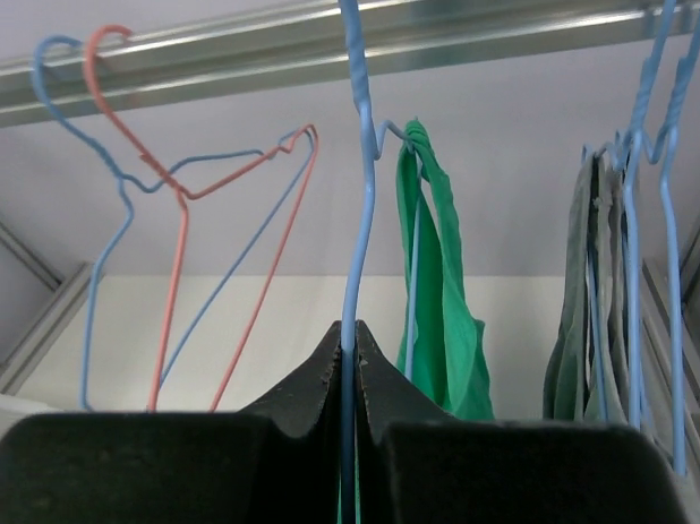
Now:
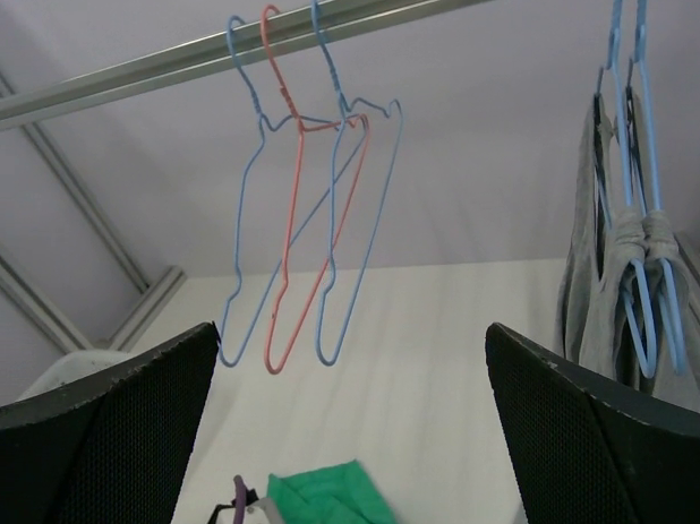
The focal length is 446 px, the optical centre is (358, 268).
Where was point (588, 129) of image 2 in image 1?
[582, 197]
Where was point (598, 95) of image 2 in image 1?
[599, 158]
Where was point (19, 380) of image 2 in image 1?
out of view
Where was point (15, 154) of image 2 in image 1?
out of view
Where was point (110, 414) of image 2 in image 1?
on the gripper
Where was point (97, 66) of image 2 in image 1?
out of view
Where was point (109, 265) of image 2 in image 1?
[5, 263]
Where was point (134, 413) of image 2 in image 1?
on the gripper
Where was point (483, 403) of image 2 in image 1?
hidden
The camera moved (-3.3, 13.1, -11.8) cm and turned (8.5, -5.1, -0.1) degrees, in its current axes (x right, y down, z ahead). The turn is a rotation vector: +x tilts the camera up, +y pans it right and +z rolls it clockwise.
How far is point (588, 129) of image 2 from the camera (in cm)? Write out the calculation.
Same point in image 1: (582, 197)
Lens distortion: small
Corrected for the turn = (582, 197) rotated by (-8.5, 5.1, 0.1) degrees = (631, 262)
Parallax in y = 262 - 129 = 133 px
Pixels from centre = 262 - 268 = -6 px
Depth = (focal length · move down - pixels from centre · move ahead) / parallax = (446 · 13.1 - (-6) · (-11.8)) / 133 = (5842.6 - 70.8) / 133 = 5771.8 / 133 = 43.4 cm
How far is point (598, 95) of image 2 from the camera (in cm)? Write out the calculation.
Same point in image 1: (599, 158)
Lens distortion: small
Corrected for the turn = (599, 158) rotated by (-8.5, 5.1, 0.1) degrees = (646, 223)
Parallax in y = 223 - 95 = 128 px
Pixels from centre = 223 - 268 = -45 px
Depth = (focal length · move down - pixels from centre · move ahead) / parallax = (446 · 13.1 - (-45) · (-11.8)) / 128 = (5842.6 - 531) / 128 = 5311.6 / 128 = 41.5 cm
